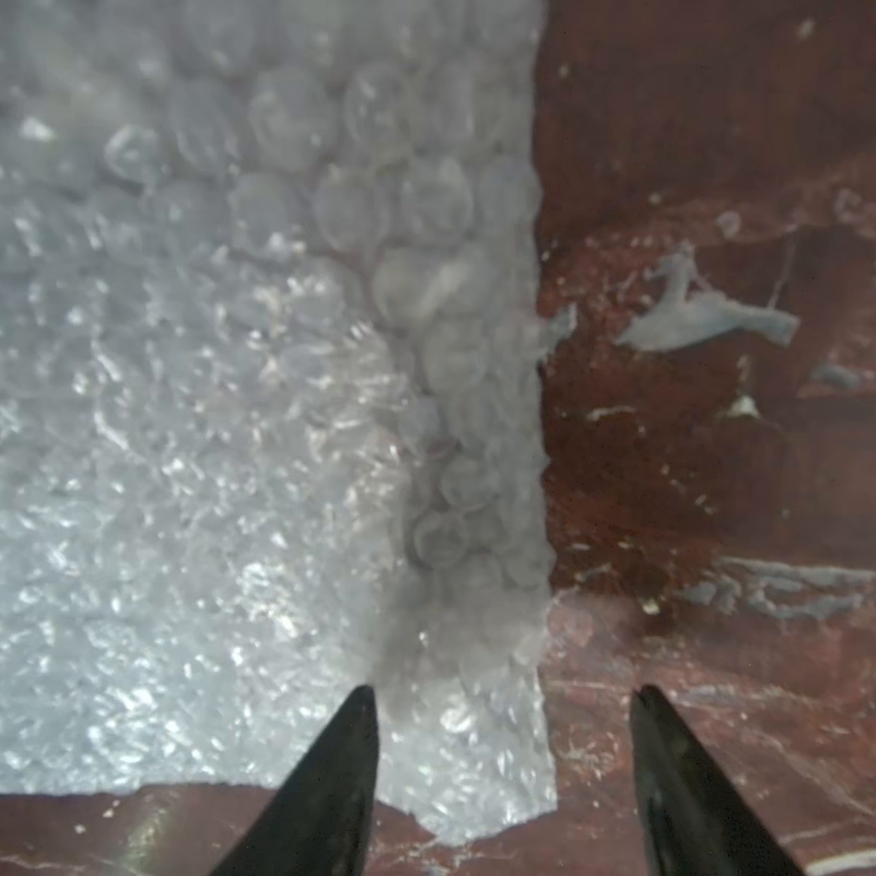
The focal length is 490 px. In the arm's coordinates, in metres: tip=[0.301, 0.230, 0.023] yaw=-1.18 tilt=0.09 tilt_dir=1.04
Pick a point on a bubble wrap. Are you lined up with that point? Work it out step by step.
Bubble wrap: at (181, 336)
Where the gripper would land: (509, 662)
Error right in the image ≈ -0.054 m
Error up in the image ≈ 0.066 m
Image right, in the arm's axes = (cos(yaw), sin(yaw)) = (cos(-1.18), sin(-1.18)) = (0.381, -0.925)
Image up, in the arm's axes = (-sin(yaw), cos(yaw)) = (0.925, 0.381)
Move = error right × image right + error up × image up = -0.054 × (0.381, -0.925) + 0.066 × (0.925, 0.381) = (0.040, 0.075) m
New position = tip + move = (0.301, 0.230) + (0.040, 0.075) = (0.341, 0.305) m
Distance to move = √(0.040² + 0.075²) = 0.085 m
Lined up (within 0.02 m)? 0.085 ≥ 0.02, so no
